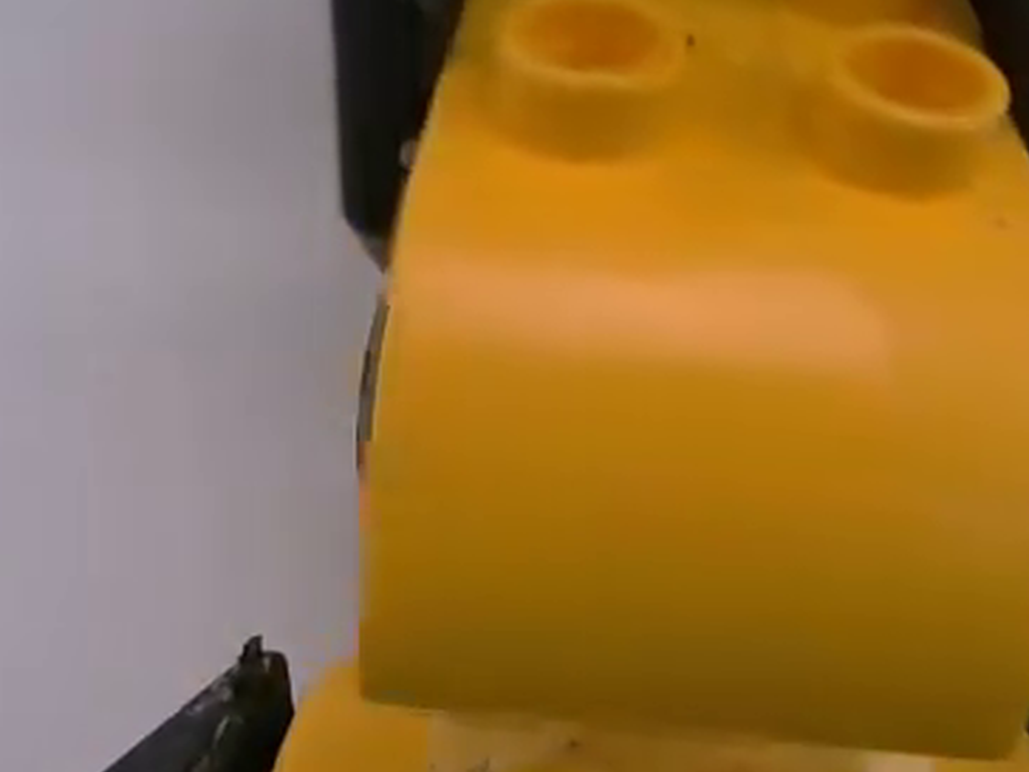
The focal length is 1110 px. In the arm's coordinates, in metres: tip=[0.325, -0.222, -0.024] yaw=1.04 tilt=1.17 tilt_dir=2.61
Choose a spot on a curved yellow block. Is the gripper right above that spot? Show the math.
Curved yellow block: at (725, 476)
Spot straight below the gripper: (614, 716)
Error right in the picture ≈ 0.006 m
Error up in the picture ≈ -0.008 m, after correcting for the viewing angle (in raw pixels, the point is above the landing spot)
Picture right, in the arm's axes = (cos(yaw), sin(yaw)) = (cos(1.04), sin(1.04)) = (0.506, 0.862)
Picture up, in the arm's axes = (-sin(yaw), cos(yaw)) = (-0.862, 0.506)
Move = error right · picture right + error up · picture up = 0.006 · (0.506, 0.862) + (-0.008) · (-0.862, 0.506) = (0.010, 0.001) m
Goal = tip + move = (0.325, -0.222) + (0.010, 0.001) = (0.335, -0.221) m
Distance to move = √(0.010² + 0.001²) = 0.010 m
Lined up (within 0.02 m)? 0.010 < 0.02, so yes
